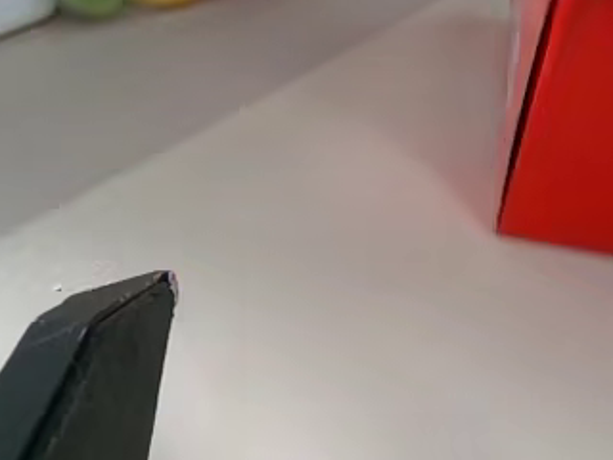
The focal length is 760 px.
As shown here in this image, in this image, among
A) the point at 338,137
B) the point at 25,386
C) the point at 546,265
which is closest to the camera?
the point at 25,386

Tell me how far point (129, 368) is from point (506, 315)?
5.46 inches

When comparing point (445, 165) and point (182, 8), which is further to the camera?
point (182, 8)

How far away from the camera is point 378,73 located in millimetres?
291

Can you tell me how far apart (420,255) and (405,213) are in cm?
1.8

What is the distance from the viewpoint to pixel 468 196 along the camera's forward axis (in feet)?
0.78

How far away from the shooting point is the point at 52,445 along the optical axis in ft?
0.21

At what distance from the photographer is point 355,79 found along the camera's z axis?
28.8 centimetres

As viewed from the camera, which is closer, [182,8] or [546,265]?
[546,265]

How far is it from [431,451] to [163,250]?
97 millimetres

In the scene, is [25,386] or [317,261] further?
[317,261]

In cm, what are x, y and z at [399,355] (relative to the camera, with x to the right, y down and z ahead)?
(2.4, 3.2, 19.2)

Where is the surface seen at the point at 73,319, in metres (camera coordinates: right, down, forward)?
(-0.025, 0.010, 0.083)

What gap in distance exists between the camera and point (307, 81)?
0.939 ft

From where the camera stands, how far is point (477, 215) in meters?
0.23

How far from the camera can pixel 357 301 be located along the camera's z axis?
0.21m

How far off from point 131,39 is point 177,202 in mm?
101

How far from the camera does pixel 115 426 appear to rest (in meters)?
0.08

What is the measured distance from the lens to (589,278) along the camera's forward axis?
21.1cm

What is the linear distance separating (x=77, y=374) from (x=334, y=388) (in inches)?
4.66

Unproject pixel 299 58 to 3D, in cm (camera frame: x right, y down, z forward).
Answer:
(-0.2, -6.7, 29.9)

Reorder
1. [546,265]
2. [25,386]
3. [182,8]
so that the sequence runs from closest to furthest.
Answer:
[25,386] → [546,265] → [182,8]

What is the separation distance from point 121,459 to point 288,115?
20.0 cm
